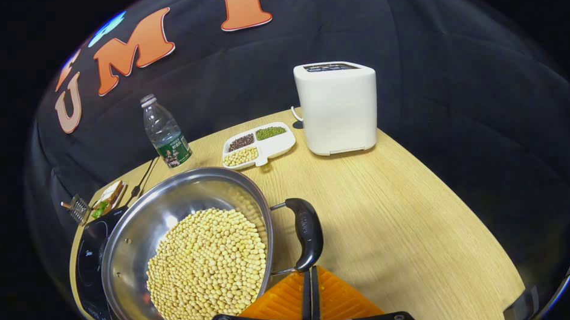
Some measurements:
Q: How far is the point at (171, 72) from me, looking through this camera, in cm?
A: 49.1 cm
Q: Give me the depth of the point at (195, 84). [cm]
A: 54.6 cm
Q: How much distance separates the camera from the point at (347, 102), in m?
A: 0.250 m
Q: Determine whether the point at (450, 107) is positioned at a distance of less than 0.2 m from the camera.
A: no
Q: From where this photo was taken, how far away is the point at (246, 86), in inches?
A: 23.5 in
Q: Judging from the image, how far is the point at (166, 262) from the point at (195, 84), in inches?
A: 22.7 in
